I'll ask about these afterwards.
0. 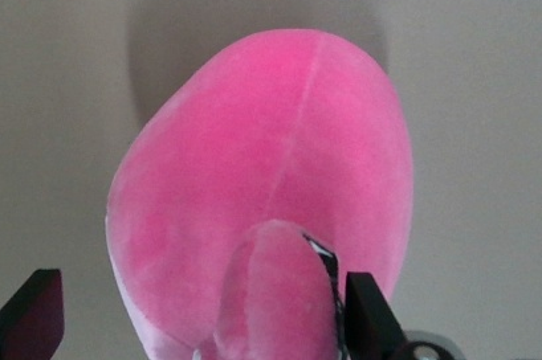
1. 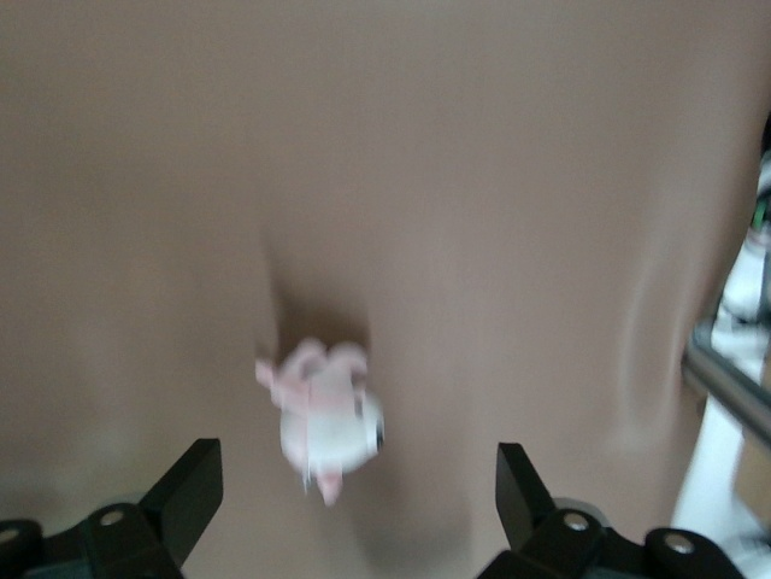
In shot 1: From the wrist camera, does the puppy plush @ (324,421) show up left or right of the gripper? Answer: left
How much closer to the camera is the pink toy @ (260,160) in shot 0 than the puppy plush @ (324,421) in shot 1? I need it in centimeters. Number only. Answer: 31.2
